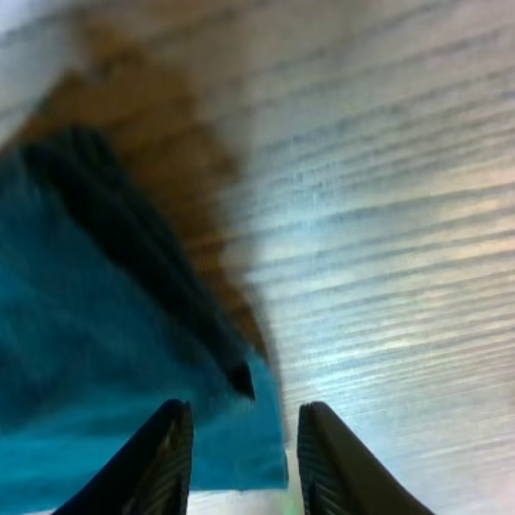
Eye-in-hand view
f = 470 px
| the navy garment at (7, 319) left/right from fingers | left 0.068 m |
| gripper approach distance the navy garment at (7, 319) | 0.042 m |
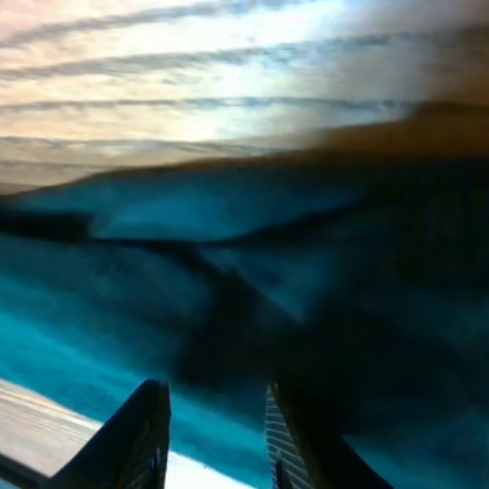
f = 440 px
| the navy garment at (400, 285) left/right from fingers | right 0.040 m |
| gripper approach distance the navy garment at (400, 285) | 0.011 m |
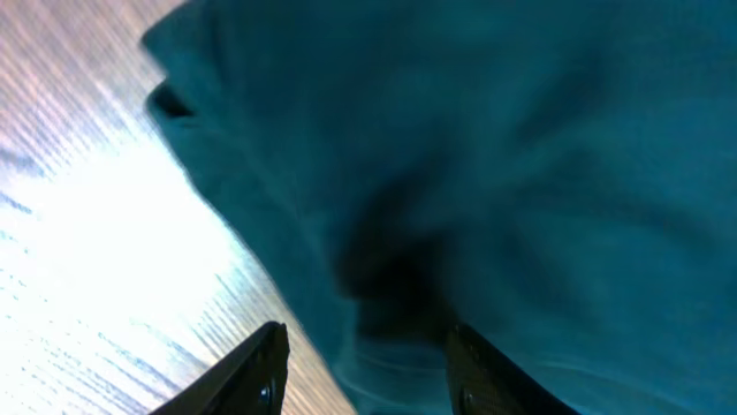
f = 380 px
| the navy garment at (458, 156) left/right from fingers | right 0.032 m |
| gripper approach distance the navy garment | 0.054 m |
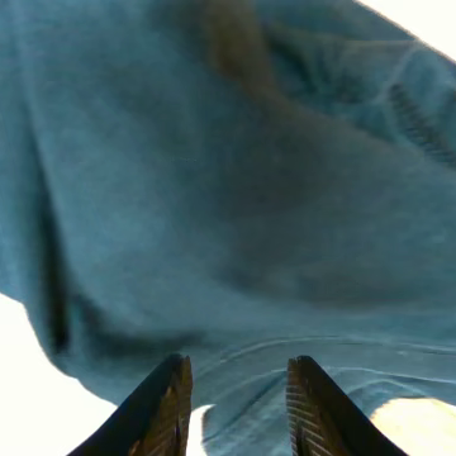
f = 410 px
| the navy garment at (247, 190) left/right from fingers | right 0.004 m |
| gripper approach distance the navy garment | 0.084 m |
